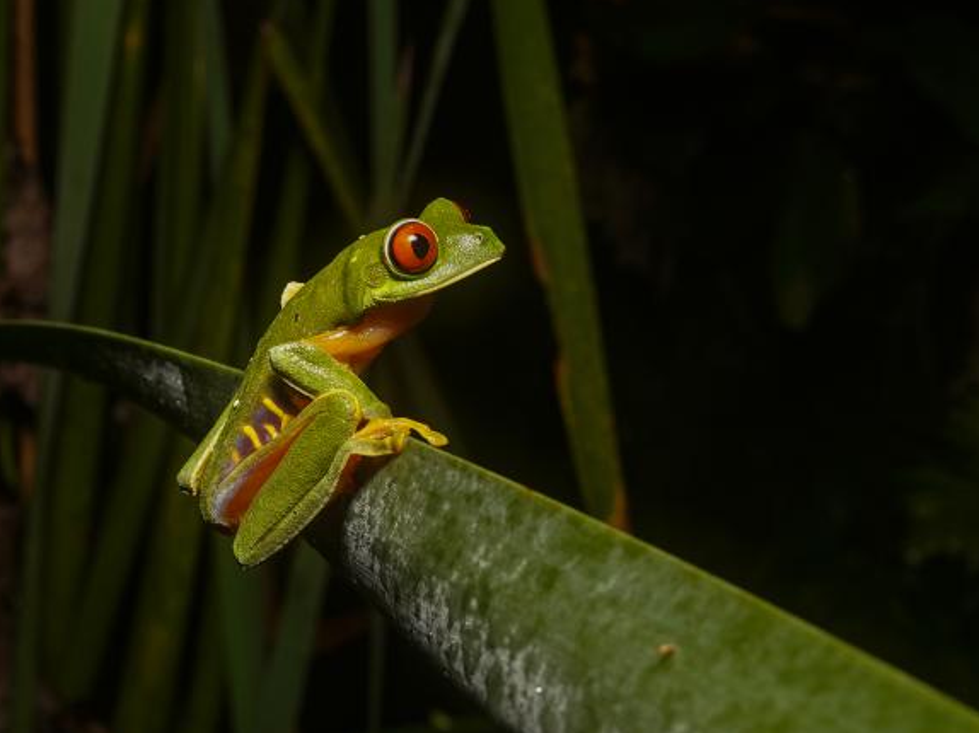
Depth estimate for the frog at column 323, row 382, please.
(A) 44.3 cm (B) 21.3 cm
(B)
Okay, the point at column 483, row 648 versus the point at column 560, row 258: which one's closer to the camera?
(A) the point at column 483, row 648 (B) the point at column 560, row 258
(A)
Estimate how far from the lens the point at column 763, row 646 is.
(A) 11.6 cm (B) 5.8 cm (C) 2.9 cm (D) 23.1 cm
(A)
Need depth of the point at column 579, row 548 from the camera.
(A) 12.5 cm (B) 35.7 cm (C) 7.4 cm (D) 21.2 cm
(A)
